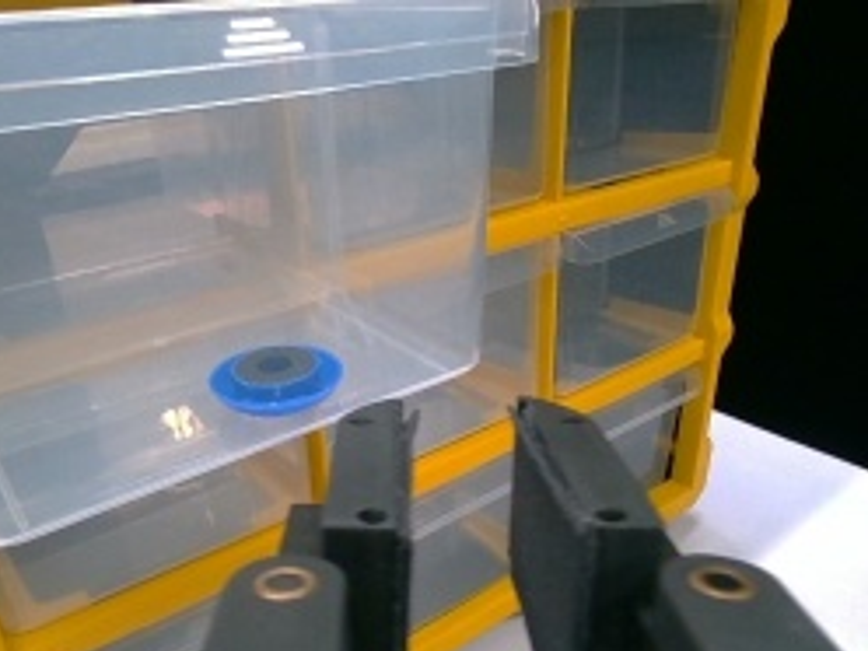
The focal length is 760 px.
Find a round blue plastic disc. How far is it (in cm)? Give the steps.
Location: (274, 379)
Edge pixels: (276, 348), (276, 414)
Apparent size = 414 − 348 = 66 px
Actual size ≈ 1.4 cm
Depth = focal length × actual size / apparent size = 760 × 1.4 / 66 = 16.1 cm
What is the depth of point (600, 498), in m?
0.080
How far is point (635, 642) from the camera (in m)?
0.078
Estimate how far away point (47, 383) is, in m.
0.126
